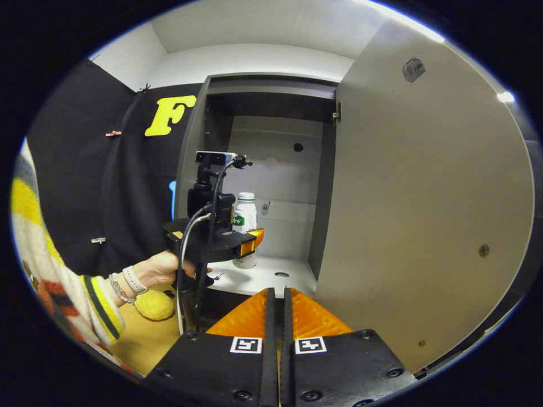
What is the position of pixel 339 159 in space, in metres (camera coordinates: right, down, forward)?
(0.136, -0.101, 0.338)

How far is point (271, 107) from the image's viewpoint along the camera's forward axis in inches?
19.90

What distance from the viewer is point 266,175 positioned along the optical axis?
61.1 centimetres

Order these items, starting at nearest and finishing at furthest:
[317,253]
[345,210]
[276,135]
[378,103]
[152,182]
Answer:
1. [378,103]
2. [345,210]
3. [317,253]
4. [276,135]
5. [152,182]

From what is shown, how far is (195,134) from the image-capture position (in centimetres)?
36.5

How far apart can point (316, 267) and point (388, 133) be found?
1.438 ft

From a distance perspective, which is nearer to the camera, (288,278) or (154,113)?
(288,278)

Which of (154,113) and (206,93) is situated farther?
(154,113)

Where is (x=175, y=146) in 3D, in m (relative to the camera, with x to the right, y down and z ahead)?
(-0.465, -0.316, 0.750)

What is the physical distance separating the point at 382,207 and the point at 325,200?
31.7 centimetres

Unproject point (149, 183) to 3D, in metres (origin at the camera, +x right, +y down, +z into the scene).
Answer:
(-0.600, -0.115, 0.742)

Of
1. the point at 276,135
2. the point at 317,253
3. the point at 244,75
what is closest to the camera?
the point at 244,75

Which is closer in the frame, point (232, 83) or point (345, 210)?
point (345, 210)

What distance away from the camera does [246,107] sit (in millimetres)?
507

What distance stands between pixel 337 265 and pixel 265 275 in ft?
0.77

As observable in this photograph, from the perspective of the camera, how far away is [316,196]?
0.60 metres

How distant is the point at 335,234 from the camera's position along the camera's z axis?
0.33 meters

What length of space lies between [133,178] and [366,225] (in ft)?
3.29

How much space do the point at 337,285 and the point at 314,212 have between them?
0.35 m

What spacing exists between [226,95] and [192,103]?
51.9cm

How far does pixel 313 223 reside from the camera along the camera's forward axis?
0.60 m

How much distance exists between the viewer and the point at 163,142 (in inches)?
29.37

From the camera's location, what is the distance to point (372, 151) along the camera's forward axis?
217 millimetres
